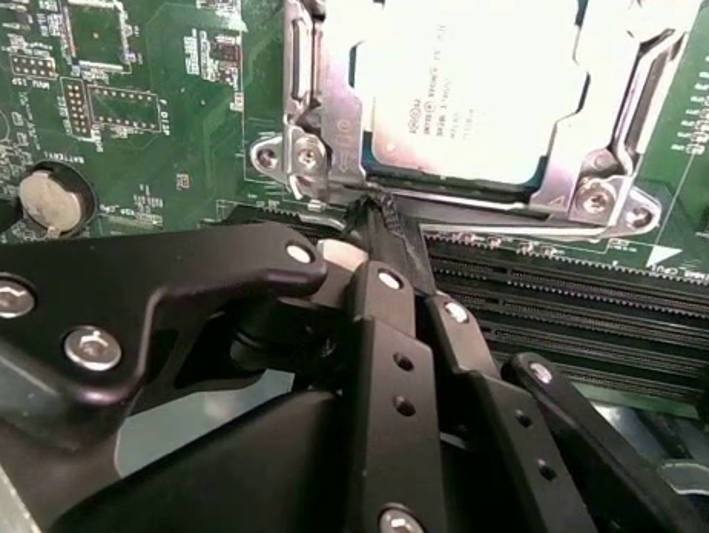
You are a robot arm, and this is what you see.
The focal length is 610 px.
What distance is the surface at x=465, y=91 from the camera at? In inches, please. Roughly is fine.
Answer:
5 inches
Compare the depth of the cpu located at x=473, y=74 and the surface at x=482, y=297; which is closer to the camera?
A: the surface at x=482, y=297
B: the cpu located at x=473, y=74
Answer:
B
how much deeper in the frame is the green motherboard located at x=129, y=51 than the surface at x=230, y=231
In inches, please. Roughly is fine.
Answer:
2 inches
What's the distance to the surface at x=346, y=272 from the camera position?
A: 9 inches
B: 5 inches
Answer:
B
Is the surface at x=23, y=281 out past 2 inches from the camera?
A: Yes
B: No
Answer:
A
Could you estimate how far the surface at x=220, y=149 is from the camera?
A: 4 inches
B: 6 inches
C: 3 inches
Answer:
B
